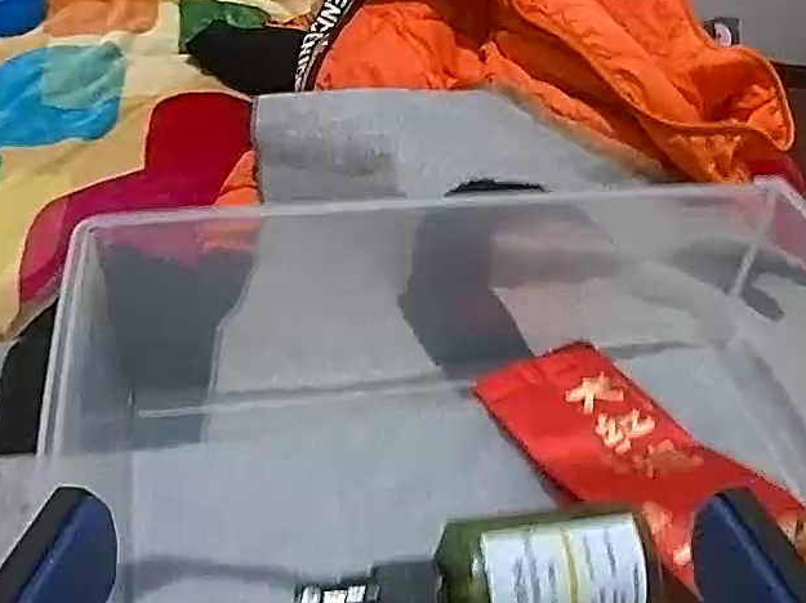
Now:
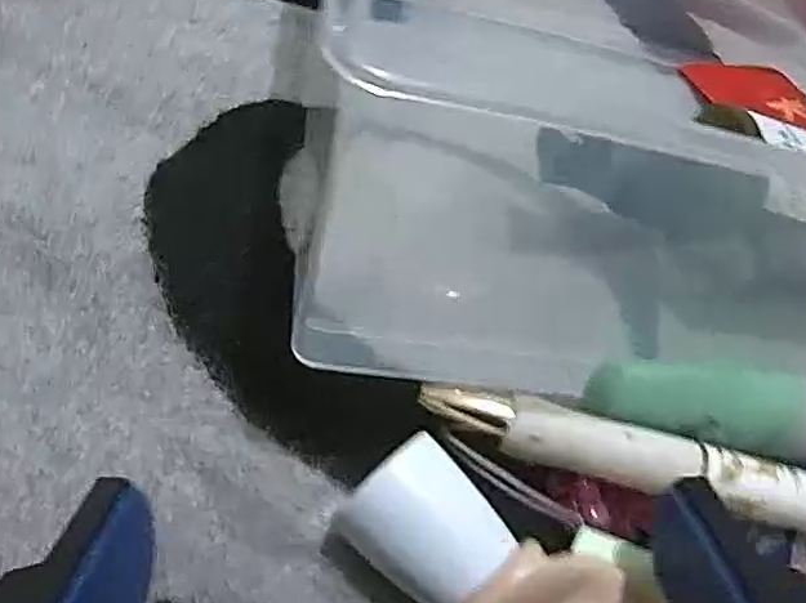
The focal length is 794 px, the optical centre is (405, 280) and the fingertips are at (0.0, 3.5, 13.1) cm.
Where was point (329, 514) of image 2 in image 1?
out of view
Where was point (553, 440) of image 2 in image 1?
out of view
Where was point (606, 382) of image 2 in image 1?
out of view
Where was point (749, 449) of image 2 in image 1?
out of view
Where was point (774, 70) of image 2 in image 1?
[585, 341]
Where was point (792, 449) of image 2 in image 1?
out of view
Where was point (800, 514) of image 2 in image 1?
out of view
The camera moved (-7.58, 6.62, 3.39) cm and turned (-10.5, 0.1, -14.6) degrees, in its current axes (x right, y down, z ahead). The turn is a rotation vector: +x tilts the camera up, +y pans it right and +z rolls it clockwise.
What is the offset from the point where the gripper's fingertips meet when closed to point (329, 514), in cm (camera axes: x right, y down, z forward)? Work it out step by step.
Match in image 1: out of view, so can't triangulate
Depth ≈ 13.1 cm
Right of the camera = (x − centre x) × depth ÷ focal length = (329 − 405) × 13.1 ÷ 794 = -1.3 cm
Down from the camera = (y − centre y) × depth ÷ focal length = (514 − 280) × 13.1 ÷ 794 = 3.9 cm
Offset = (right, down, depth) − fingertips = (-1.3, 3.9, 13.1) − (0.0, 3.5, 13.1) = (-1.3, 0.4, 0.0) cm
Is that point where the fingertips would close? yes
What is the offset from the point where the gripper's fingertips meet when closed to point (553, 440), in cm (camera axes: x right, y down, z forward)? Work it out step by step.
Match in image 1: out of view, so can't triangulate
Depth ≈ 13.6 cm
Right of the camera = (x − centre x) × depth ÷ focal length = (553 − 405) × 13.6 ÷ 794 = 2.5 cm
Down from the camera = (y − centre y) × depth ÷ focal length = (440 − 280) × 13.6 ÷ 794 = 2.7 cm
Offset = (right, down, depth) − fingertips = (2.5, 2.7, 13.6) − (0.0, 3.5, 13.1) = (2.5, -0.8, 0.5) cm
Is that point where the fingertips would close? maybe
